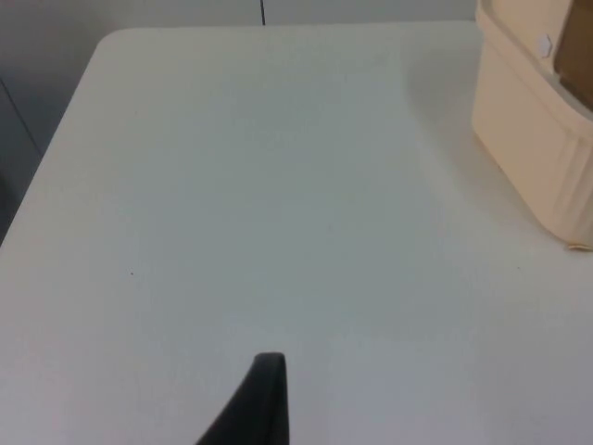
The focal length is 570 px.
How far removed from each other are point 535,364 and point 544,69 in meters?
0.223

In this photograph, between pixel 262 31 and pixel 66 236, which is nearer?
pixel 66 236

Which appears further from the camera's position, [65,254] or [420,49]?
[420,49]

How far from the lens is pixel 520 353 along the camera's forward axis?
41.5 cm

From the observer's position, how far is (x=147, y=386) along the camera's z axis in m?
0.405

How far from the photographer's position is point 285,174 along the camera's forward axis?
554 millimetres

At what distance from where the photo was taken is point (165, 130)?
1.997 feet

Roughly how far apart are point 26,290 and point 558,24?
1.510 feet

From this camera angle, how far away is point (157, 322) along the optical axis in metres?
0.441

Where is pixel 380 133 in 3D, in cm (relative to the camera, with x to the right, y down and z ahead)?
(8.4, -10.3, 59.2)

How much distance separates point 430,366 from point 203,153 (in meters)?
0.312

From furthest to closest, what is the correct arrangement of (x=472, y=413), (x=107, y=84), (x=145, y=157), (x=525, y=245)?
(x=107, y=84) > (x=145, y=157) > (x=525, y=245) > (x=472, y=413)

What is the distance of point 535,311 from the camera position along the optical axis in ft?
1.446

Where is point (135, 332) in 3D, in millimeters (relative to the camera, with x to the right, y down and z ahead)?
(-125, 76, 436)

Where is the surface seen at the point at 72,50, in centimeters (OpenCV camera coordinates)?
(-31.2, -25.0, 78.8)

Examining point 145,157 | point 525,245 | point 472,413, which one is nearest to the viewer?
point 472,413

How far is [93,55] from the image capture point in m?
0.717

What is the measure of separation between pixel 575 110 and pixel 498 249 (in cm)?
13.0

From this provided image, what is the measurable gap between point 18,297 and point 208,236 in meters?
0.159

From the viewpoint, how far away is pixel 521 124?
0.488 meters

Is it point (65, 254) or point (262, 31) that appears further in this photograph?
point (262, 31)

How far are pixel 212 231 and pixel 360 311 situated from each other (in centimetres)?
15.3

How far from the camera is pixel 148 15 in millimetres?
746
